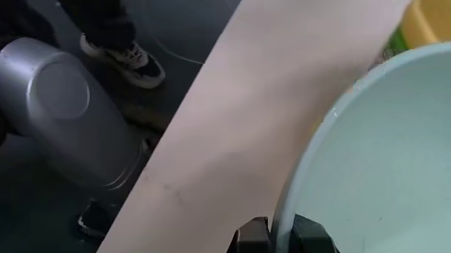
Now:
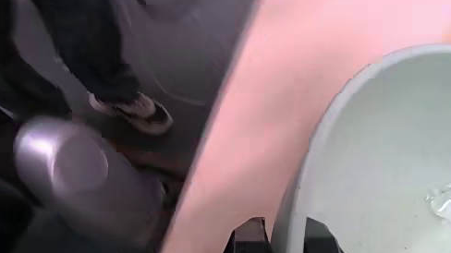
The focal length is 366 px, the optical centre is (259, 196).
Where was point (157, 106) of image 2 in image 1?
[150, 59]
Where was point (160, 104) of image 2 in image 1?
[154, 58]
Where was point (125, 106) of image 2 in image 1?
[117, 54]
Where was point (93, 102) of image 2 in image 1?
[84, 45]
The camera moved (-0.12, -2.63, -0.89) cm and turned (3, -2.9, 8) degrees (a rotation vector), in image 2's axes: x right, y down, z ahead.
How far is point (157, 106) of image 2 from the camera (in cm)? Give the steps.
Match in image 1: (150, 59)
Lens distortion: small
With the camera's turn undone = (150, 59) rotated by (-3, 2.9, -8) degrees = (155, 97)
Disparity in y = 97 - 106 = -9 px, too small to triangulate
Depth ≈ 107.9 cm
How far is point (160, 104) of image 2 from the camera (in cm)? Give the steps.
Match in image 1: (154, 58)
Lens distortion: small
With the camera's turn undone = (154, 58) rotated by (-3, 2.9, -8) degrees = (159, 95)
Disparity in y = 95 - 104 = -9 px, too small to triangulate
Depth ≈ 109.0 cm
